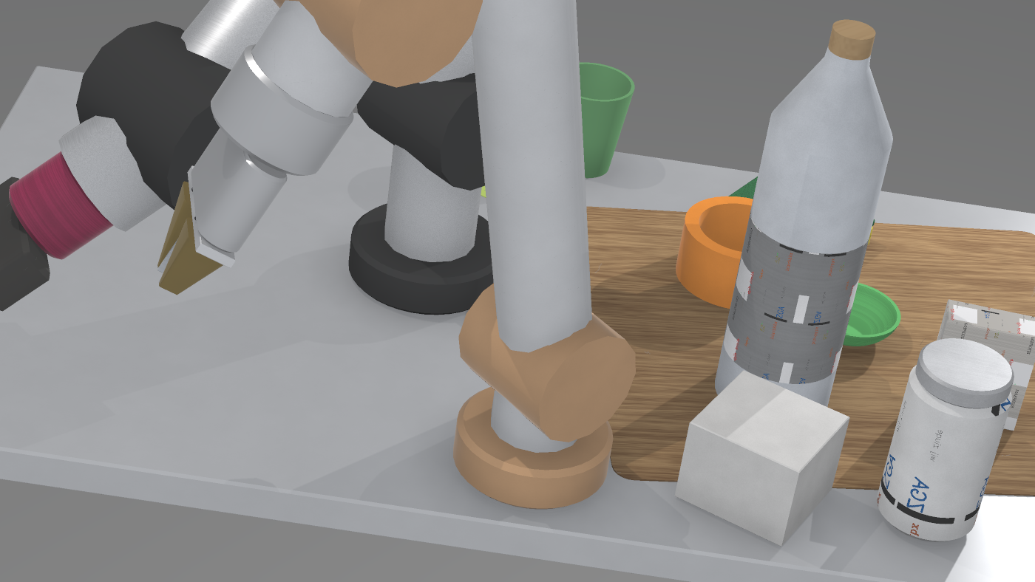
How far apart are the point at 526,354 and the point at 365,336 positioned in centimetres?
23.7

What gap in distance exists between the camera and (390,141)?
1.708m

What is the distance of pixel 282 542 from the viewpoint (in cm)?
292.8

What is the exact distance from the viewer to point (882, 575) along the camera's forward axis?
5.034ft

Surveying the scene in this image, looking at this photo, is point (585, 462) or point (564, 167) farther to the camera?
point (585, 462)

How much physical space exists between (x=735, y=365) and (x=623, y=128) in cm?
235.6

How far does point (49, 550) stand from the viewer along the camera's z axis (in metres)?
2.859

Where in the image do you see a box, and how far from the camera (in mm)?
[761,457], 1520 mm

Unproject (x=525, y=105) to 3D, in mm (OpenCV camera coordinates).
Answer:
(5, -114, 1359)

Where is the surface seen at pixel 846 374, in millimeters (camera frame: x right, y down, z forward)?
(257, 65, 1733)

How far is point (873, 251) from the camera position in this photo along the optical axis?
1894mm

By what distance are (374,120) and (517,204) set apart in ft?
1.033

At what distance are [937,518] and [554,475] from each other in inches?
10.63

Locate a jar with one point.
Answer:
[945, 439]

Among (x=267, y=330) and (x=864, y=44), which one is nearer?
(x=864, y=44)

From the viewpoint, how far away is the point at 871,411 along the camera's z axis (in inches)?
66.74

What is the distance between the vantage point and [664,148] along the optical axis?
3945 millimetres

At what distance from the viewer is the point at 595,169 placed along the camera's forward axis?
1.937 meters

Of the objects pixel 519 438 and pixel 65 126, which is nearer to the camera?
pixel 519 438
